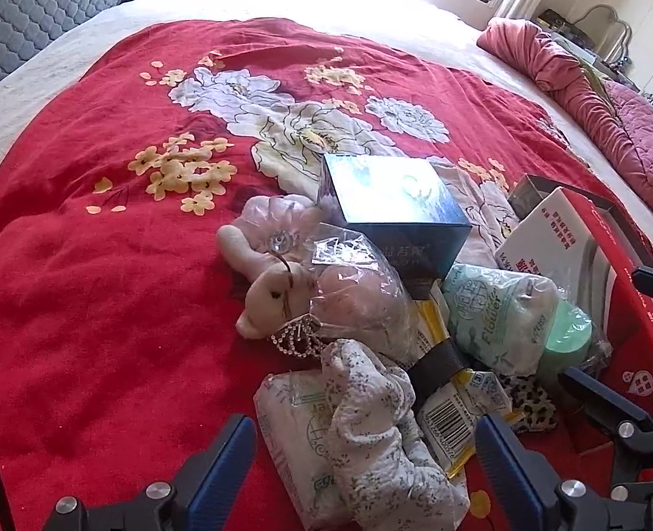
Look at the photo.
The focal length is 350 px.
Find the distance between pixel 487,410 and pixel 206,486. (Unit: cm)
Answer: Roughly 15.0 cm in a straight line.
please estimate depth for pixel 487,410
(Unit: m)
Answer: Maybe 0.161 m.
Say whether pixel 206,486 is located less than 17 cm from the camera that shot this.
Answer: Yes.
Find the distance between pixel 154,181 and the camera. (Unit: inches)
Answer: About 9.6 in.
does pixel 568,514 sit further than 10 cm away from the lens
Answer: No.
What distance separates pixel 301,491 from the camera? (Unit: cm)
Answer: Its depth is about 12.2 cm.
